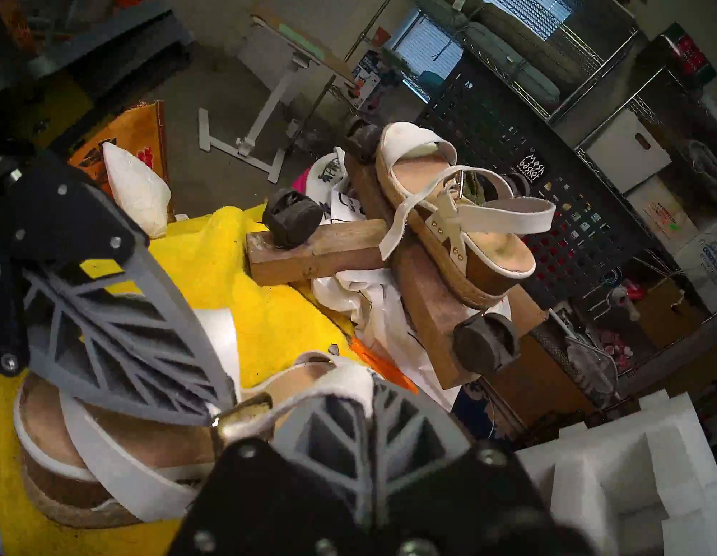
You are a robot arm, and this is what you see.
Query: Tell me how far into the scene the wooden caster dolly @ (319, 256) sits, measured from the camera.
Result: approximately 33.6 centimetres
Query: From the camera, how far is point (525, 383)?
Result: approximately 162.5 centimetres
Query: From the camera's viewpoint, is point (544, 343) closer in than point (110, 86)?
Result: no
